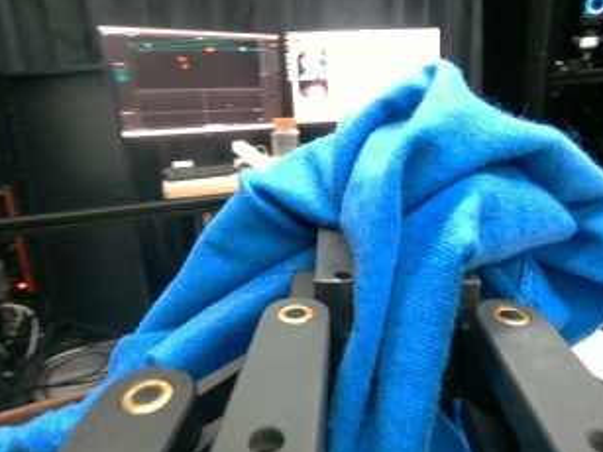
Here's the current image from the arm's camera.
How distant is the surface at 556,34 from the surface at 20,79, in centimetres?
It comes to 180.7 centimetres.
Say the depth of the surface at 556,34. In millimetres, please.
Looks like 1264 millimetres.
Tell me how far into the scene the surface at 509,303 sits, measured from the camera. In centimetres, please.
It's 7.5 centimetres away.
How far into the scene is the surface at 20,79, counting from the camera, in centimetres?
Maybe 157.6 centimetres.
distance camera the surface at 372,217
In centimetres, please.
About 7.7 centimetres from the camera.
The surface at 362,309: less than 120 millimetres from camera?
yes
